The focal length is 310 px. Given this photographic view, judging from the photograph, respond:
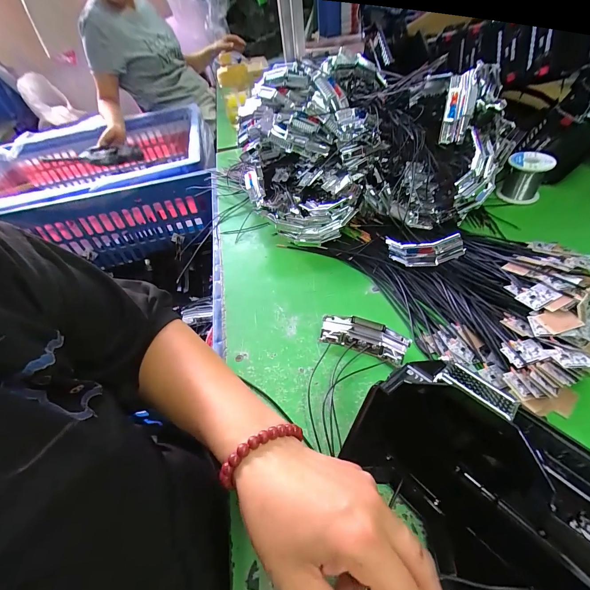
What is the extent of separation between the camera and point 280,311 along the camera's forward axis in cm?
41.2

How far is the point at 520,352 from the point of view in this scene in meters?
0.307

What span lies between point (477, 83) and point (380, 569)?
1.805 ft

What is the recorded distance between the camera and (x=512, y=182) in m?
0.510

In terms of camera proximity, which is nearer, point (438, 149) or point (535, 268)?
point (535, 268)

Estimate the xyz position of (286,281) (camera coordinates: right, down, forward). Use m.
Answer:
(-0.012, -0.020, 0.452)

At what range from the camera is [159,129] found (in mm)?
1443

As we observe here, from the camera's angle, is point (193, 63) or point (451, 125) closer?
point (451, 125)

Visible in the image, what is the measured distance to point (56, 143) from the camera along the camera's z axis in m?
1.371

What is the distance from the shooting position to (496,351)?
0.322 metres

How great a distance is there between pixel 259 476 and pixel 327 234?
14.37 inches

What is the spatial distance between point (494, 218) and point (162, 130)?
1.497 metres

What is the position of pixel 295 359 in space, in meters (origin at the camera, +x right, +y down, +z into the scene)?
(0.001, 0.076, 0.360)

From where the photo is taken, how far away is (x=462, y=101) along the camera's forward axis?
42.7 centimetres

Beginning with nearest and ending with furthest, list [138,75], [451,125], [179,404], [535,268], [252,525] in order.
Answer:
1. [252,525]
2. [179,404]
3. [535,268]
4. [451,125]
5. [138,75]

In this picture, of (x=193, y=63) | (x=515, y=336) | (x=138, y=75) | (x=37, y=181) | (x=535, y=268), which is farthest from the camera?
(x=193, y=63)

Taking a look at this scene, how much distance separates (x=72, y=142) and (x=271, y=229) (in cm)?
138.6

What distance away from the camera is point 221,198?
0.639 m

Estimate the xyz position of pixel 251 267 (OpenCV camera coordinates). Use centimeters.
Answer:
(-6.8, -4.3, 48.0)

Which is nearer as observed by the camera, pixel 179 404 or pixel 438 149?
pixel 179 404

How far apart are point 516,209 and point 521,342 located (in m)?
0.304

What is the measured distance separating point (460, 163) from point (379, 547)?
0.462 metres

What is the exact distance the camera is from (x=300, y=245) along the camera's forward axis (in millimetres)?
494
